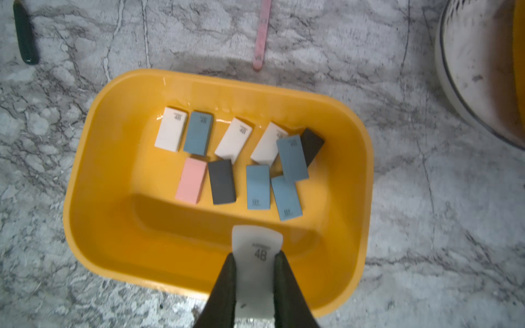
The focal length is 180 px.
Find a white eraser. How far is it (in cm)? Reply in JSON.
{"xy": [232, 142], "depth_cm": 20.5}
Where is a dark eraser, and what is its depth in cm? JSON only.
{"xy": [219, 167], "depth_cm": 19.7}
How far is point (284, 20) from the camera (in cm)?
23.8
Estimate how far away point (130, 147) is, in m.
0.208
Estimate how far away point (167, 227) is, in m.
0.207
